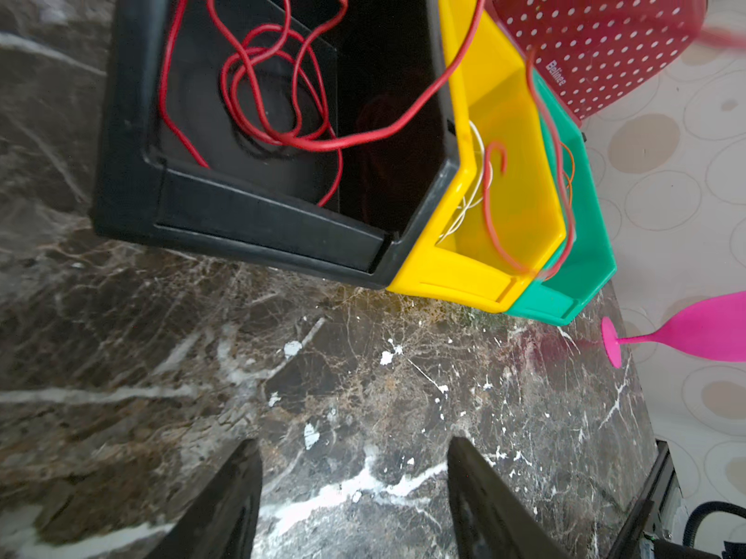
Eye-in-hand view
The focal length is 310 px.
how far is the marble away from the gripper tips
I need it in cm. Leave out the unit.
9.1
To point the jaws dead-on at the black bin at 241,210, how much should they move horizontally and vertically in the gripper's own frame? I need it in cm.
3.9 left; 5.8 up
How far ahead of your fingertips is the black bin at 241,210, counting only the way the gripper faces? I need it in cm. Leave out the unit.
4.6
